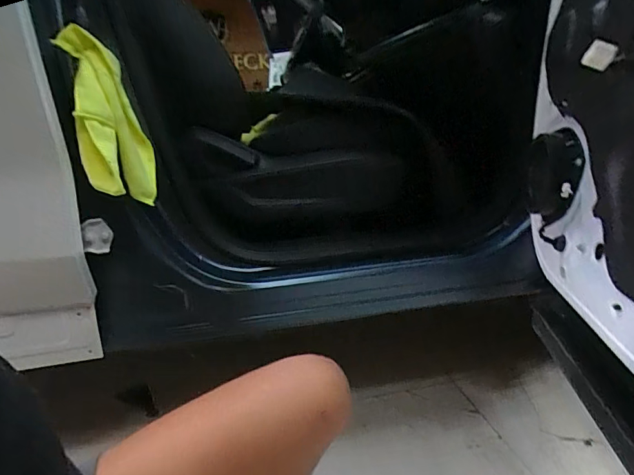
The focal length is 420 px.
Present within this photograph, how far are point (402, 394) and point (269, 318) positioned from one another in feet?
1.624

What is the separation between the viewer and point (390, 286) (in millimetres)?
959

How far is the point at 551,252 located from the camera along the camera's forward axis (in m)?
0.695

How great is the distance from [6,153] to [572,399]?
1.330 metres

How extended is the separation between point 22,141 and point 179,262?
33.9 centimetres

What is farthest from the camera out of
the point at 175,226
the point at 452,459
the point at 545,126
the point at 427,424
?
the point at 427,424

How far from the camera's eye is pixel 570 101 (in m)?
0.675

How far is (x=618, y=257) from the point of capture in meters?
0.540

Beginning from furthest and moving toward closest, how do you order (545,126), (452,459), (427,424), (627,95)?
(427,424) → (452,459) → (545,126) → (627,95)

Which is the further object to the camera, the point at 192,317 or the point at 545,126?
the point at 192,317

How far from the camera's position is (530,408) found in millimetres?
1088

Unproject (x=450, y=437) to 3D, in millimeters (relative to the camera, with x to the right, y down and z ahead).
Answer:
(320, 481, 1015)

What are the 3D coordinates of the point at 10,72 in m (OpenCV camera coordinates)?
(-0.465, -0.250, 0.643)

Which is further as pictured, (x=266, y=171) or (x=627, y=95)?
(x=266, y=171)

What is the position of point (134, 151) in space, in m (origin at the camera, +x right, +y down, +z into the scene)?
(-0.334, -0.157, 0.775)

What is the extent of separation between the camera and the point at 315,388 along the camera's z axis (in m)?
0.498

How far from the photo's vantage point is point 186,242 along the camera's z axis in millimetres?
877

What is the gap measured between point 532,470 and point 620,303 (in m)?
0.590

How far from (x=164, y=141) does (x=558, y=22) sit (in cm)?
81.2

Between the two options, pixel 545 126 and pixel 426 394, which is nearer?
pixel 545 126

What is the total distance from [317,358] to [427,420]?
0.681 m

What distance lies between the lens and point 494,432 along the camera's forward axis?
40.16 inches

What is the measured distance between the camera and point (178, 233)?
2.838 ft
